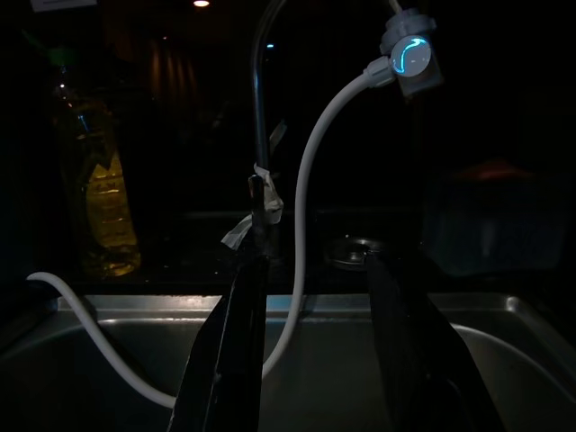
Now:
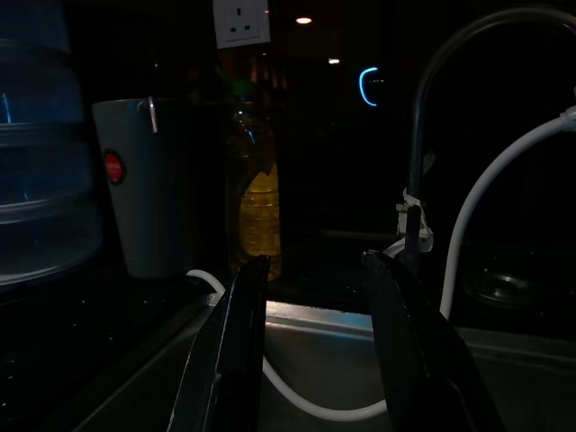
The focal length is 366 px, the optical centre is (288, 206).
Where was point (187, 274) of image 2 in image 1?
[27, 278]
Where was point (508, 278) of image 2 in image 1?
[363, 241]
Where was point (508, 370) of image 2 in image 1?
[361, 329]
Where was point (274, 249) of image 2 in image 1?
[132, 238]
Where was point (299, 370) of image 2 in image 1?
[164, 364]
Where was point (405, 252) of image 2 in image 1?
[253, 226]
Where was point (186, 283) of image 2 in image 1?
[29, 288]
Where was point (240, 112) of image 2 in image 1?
[62, 85]
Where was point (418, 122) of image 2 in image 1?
[257, 90]
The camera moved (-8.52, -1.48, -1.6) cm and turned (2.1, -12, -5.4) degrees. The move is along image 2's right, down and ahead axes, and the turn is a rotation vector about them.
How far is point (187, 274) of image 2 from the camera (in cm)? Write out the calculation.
Same point in image 1: (27, 278)
Lens distortion: small
Corrected for the turn = (27, 278) rotated by (-2.1, 12, 5.4) degrees = (122, 264)
Disparity in x = 122 - 187 = -65 px
Pixels from centre = 122 - 288 = -166 px
Depth = (focal length · move right - pixels from centre · move ahead) / disparity = (366 · (-8.52) - (-166) · (-1.6)) / (-65) = (-3118.32 - 265.6) / (-65) = -3383.92 / (-65) = 52.1 cm
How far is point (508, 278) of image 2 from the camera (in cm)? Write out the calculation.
Same point in image 1: (363, 241)
Lens distortion: small
Corrected for the turn = (363, 241) rotated by (-2.1, 12, 5.4) degrees = (444, 269)
Disparity in x = 444 - 508 = -64 px
Pixels from centre = 444 - 288 = 156 px
Depth = (focal length · move right - pixels from centre · move ahead) / disparity = (366 · (-8.52) - 156 · (-1.6)) / (-64) = (-3118.32 - (-249.6)) / (-64) = -2868.72 / (-64) = 44.8 cm
